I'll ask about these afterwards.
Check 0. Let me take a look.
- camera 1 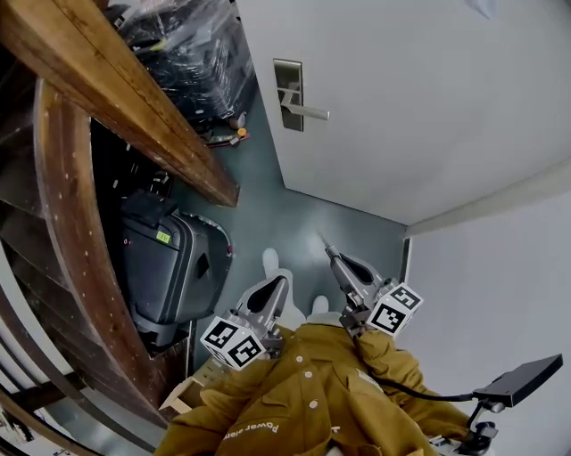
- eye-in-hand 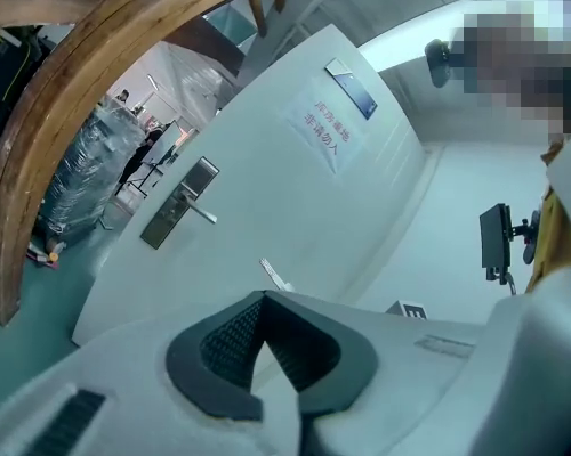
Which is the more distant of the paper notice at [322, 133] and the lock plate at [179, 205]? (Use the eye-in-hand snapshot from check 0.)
the paper notice

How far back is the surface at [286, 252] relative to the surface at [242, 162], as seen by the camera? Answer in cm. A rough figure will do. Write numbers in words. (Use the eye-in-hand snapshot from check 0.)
thirteen centimetres

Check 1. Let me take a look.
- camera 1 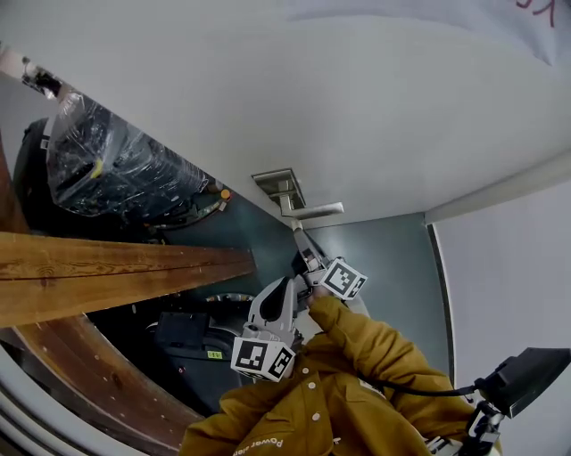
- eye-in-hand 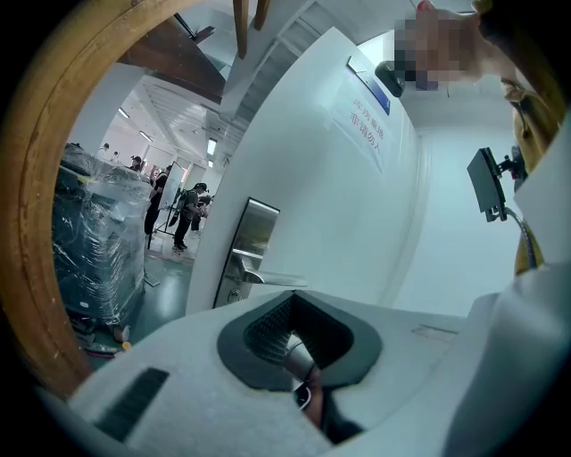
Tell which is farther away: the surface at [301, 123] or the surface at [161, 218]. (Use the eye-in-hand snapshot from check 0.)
the surface at [301, 123]

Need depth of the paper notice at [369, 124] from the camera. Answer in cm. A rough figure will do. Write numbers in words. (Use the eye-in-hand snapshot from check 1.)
thirty-seven centimetres

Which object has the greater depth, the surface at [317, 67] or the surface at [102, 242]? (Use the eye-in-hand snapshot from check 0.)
the surface at [102, 242]

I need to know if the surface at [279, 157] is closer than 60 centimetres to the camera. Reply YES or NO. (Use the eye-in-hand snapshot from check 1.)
YES

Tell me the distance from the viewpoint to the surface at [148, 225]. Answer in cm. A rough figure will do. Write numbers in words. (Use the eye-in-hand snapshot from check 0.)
forty-three centimetres

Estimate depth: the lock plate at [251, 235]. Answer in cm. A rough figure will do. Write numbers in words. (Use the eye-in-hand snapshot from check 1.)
twenty-seven centimetres

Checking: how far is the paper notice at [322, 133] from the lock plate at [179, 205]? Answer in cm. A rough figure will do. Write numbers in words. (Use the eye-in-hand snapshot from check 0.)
fifty-four centimetres

